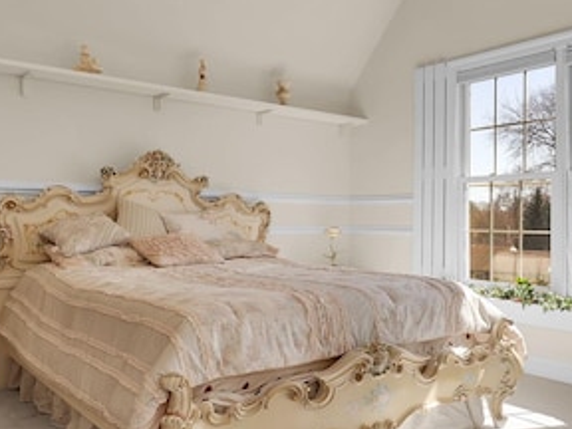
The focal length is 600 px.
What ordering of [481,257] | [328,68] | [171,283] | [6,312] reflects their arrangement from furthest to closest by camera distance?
[328,68]
[481,257]
[6,312]
[171,283]

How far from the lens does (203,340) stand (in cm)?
223

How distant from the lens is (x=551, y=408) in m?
3.49

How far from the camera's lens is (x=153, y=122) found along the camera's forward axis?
16.6 ft

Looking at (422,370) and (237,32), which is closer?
(422,370)

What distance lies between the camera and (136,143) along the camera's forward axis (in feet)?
16.3

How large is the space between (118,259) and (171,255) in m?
0.35

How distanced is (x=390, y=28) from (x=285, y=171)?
172 centimetres

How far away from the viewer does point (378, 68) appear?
230 inches

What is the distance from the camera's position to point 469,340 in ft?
10.1

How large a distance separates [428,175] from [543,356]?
183cm

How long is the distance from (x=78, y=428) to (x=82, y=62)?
271cm

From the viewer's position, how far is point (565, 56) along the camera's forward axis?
4234 millimetres

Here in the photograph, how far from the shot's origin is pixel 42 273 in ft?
12.7

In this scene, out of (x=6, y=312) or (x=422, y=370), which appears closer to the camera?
(x=422, y=370)

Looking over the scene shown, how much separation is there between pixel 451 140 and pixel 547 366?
2046 mm

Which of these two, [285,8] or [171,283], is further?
[285,8]

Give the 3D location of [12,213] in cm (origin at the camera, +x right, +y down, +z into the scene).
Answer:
(-180, 0, 427)

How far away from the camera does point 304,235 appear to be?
5.91 metres

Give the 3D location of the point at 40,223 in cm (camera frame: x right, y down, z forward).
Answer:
(-167, 6, 438)

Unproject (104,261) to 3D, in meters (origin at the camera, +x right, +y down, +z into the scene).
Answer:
(-1.16, 0.30, 4.06)

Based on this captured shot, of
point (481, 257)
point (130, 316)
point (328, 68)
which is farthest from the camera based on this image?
point (328, 68)

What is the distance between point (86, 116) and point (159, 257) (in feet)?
4.56
